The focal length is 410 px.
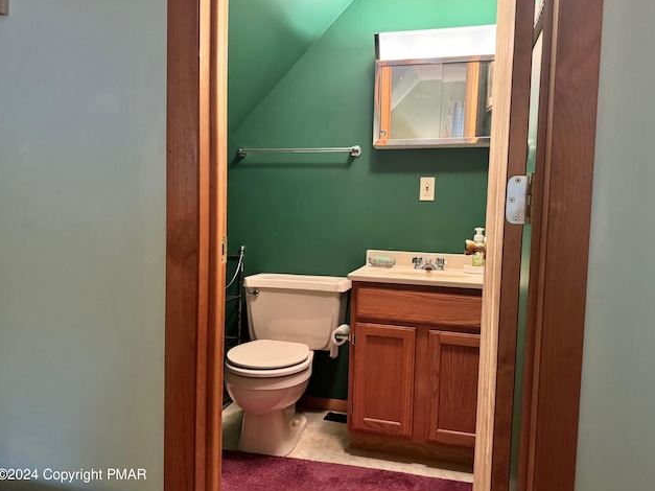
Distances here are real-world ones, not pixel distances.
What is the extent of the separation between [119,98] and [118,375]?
1.81 feet

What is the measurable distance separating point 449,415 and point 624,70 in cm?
155

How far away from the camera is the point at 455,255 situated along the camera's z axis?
2167 millimetres

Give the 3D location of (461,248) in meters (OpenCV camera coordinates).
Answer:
(0.71, 0.01, 2.18)

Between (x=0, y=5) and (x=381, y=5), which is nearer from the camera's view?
(x=0, y=5)

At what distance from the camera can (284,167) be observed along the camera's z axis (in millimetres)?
2431

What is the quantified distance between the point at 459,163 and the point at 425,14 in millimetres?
808

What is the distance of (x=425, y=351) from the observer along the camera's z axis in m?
1.80

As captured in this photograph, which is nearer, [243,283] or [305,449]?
[305,449]

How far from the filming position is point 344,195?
2.34 metres

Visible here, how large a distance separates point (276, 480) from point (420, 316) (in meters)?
0.92

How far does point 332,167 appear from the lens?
2353 millimetres

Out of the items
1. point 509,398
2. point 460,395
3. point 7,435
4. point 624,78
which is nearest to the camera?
point 624,78

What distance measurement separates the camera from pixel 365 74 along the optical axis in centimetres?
228

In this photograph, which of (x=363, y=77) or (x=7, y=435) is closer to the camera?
(x=7, y=435)

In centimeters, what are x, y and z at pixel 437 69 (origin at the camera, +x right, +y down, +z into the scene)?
(56, -89, 208)

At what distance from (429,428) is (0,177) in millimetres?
1767

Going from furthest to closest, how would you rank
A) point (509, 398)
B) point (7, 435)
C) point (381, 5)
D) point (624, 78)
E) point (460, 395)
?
1. point (381, 5)
2. point (460, 395)
3. point (7, 435)
4. point (509, 398)
5. point (624, 78)

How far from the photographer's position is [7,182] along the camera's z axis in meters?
0.87

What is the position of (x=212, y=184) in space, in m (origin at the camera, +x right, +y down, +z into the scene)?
(-0.23, -0.12, 0.82)

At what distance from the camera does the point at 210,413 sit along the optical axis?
2.72ft

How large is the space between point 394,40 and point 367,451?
6.86 ft

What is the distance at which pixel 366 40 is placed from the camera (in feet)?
7.41
